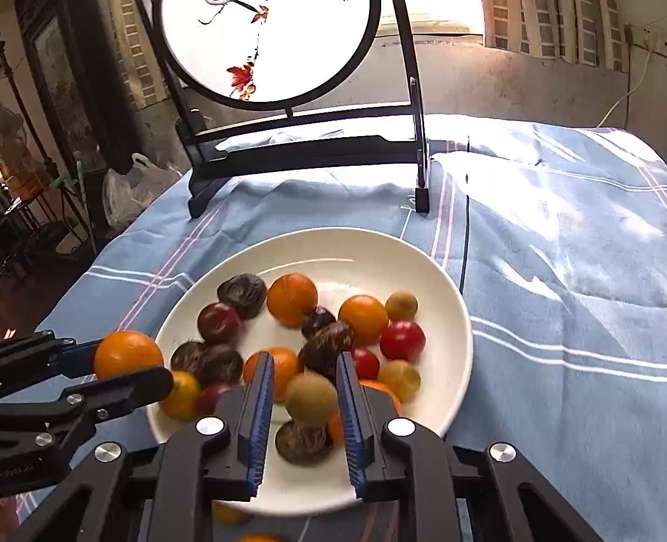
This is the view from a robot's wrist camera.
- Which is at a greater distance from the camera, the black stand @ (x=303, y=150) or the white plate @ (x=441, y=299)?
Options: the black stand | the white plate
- the black stand
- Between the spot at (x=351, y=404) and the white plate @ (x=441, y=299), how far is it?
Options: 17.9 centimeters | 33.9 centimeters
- 17.9 centimeters
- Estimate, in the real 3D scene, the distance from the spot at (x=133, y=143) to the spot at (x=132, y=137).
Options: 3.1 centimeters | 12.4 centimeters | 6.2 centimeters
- 3.1 centimeters
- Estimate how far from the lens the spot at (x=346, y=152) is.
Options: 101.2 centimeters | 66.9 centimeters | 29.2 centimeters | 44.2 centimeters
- 44.2 centimeters
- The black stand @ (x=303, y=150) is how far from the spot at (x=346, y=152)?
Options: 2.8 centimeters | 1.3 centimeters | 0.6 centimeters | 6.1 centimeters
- 6.1 centimeters
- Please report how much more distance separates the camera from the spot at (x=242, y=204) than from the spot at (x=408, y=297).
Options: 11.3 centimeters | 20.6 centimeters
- 20.6 centimeters
